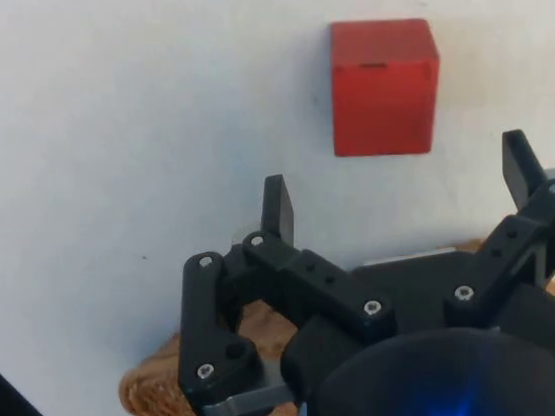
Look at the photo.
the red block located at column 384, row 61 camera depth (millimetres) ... 274
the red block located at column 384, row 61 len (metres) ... 0.066
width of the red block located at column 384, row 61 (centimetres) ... 4.7
